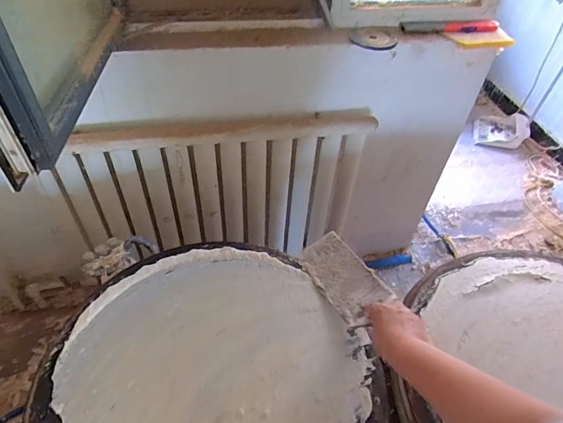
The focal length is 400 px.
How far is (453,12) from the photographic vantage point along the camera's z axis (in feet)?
3.51

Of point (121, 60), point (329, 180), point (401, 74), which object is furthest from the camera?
point (329, 180)

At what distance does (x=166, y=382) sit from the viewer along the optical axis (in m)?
0.64

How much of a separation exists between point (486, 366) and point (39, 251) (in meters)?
1.33

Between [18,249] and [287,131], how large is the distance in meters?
0.98

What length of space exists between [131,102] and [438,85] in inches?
33.93

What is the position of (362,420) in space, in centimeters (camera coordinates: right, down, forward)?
(12.8, 33.2, 62.2)

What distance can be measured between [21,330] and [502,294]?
61.61 inches

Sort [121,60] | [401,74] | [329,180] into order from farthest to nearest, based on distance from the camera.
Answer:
1. [329,180]
2. [401,74]
3. [121,60]

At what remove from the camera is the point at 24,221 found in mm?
1212

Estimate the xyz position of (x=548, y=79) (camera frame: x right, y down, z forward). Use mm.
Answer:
(1311, -648, 1992)

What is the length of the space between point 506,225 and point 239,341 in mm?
1523

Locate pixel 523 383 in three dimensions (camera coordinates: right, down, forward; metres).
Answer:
(0.396, 0.282, 0.646)

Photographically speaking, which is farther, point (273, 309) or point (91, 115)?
point (91, 115)

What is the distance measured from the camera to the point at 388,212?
1.55 meters

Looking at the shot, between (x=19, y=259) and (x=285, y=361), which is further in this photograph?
(x=19, y=259)

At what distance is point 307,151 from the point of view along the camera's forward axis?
1.17 meters

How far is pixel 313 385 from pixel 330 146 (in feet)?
2.31

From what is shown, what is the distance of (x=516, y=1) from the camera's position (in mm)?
2074

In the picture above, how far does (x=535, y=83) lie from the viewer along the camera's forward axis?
2056 mm

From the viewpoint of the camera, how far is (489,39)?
1.03m

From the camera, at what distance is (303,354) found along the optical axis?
2.239 ft
